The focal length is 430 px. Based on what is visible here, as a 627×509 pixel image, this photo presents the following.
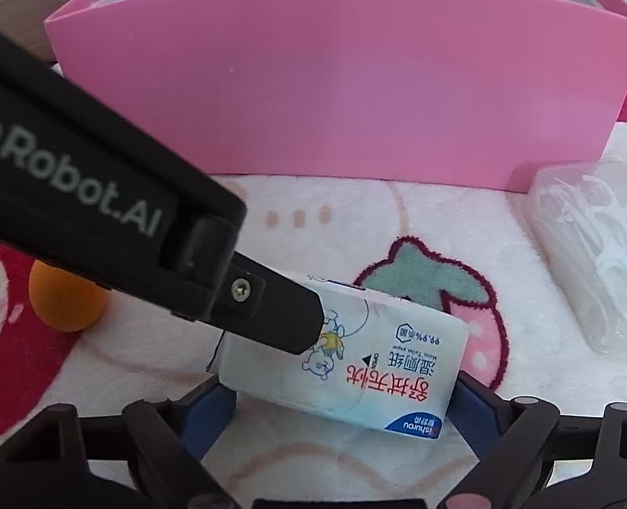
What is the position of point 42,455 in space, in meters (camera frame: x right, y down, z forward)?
(-0.055, 0.039, 0.069)

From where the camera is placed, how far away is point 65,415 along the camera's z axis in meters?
0.077

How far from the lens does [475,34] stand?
0.152 metres

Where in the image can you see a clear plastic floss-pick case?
[615, 250]

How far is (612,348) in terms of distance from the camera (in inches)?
6.01

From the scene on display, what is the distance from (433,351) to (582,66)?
13.9cm

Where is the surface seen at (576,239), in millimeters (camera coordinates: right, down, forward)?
(115, -8, 168)

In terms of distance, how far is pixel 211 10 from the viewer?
0.527 feet

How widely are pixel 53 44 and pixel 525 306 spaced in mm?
260

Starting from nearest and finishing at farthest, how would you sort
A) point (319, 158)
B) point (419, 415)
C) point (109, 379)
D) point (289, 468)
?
point (419, 415)
point (289, 468)
point (109, 379)
point (319, 158)

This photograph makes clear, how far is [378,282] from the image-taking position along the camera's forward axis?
189 mm

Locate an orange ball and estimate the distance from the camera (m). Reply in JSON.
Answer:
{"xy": [66, 300], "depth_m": 0.173}

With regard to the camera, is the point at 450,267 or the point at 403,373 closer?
the point at 403,373

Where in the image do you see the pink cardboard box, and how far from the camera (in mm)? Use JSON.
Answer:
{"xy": [342, 92], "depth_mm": 188}

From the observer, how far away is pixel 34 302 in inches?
6.73

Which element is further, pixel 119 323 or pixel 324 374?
pixel 119 323

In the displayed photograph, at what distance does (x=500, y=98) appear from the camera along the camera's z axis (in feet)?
0.570

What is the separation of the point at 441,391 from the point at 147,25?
0.620 ft

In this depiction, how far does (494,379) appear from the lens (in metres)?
0.154

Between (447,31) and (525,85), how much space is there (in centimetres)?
4.3
